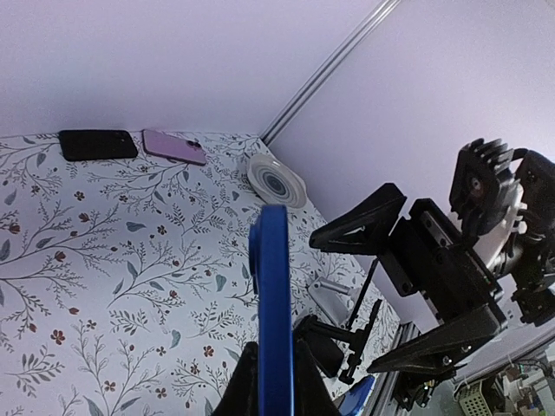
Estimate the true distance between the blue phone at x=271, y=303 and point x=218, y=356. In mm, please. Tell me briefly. The distance is about 360 millimeters.
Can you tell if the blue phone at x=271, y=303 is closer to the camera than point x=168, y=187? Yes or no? yes
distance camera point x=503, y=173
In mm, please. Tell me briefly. Roughly 119 millimeters from the viewpoint.
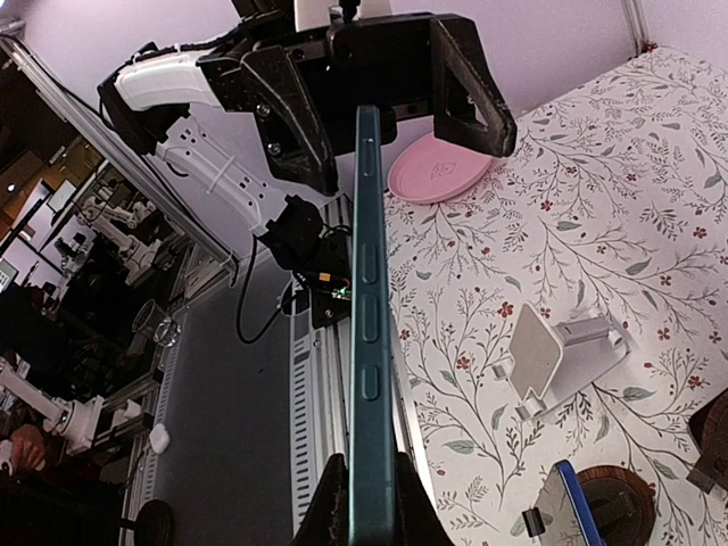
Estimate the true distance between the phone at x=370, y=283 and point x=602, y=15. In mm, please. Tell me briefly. The distance is about 836 millimeters.
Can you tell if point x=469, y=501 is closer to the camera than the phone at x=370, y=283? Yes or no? no
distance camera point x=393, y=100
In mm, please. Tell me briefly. Roughly 197 millimeters from the viewpoint.
